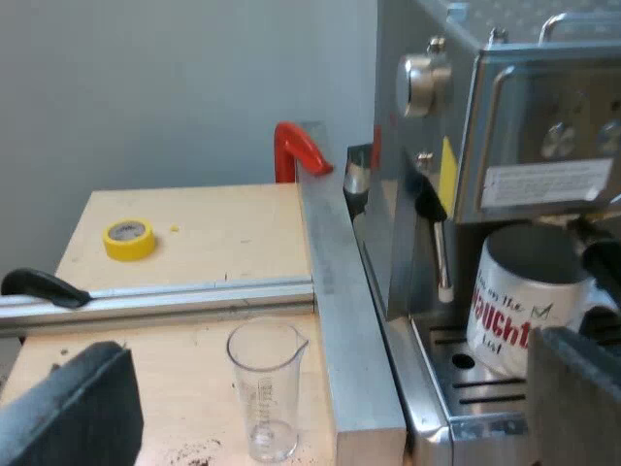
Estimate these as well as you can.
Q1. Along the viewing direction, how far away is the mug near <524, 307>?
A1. roughly 416mm

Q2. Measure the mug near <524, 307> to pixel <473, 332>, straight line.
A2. roughly 63mm

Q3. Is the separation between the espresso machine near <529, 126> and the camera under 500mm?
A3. yes

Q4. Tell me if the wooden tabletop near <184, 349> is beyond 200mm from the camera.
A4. yes

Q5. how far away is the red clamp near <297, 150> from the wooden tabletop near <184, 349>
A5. roughly 314mm

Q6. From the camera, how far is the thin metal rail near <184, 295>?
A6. roughly 591mm

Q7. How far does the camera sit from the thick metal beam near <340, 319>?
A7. roughly 521mm

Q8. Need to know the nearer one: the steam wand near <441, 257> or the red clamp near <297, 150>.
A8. the steam wand

